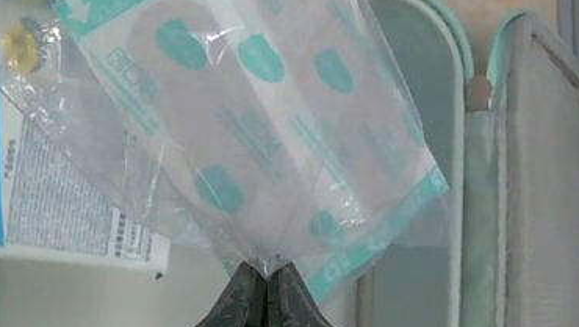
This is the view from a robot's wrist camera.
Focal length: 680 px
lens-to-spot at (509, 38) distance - 0.266 m
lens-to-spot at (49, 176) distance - 0.246 m
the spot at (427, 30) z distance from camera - 0.270 m
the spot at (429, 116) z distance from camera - 0.281 m
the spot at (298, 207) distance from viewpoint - 0.140 m
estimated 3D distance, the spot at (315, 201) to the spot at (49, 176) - 0.141 m
